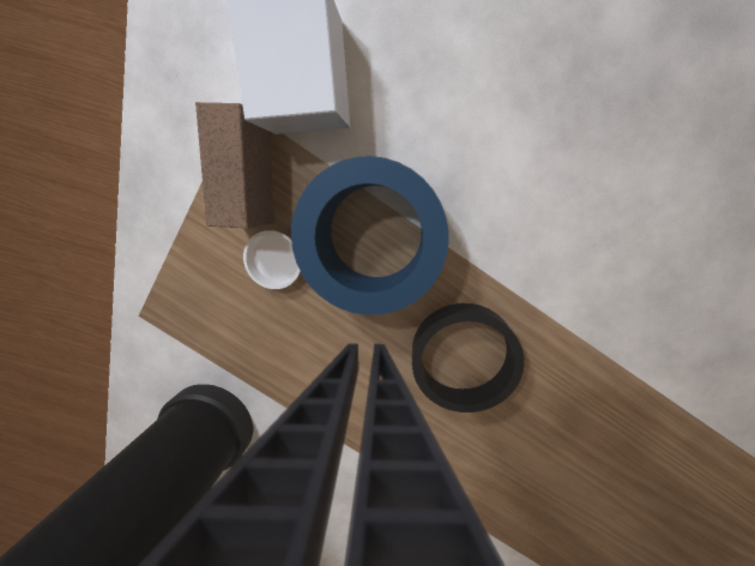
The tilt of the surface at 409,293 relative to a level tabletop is 0°.
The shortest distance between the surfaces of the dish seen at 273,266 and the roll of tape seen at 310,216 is 0.009 m.
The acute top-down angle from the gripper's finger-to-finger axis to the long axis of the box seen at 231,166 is 87°.
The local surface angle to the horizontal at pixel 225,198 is 0°.
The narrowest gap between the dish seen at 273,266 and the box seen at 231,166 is 0.005 m.
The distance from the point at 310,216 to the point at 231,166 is 0.063 m.
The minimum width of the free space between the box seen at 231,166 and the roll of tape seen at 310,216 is 0.032 m.
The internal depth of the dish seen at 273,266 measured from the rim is 0.009 m.
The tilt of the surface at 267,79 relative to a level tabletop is 0°.
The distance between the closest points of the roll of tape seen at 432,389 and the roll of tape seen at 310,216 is 0.030 m.
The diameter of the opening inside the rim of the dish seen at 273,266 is 0.045 m.
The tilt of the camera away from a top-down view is 16°.
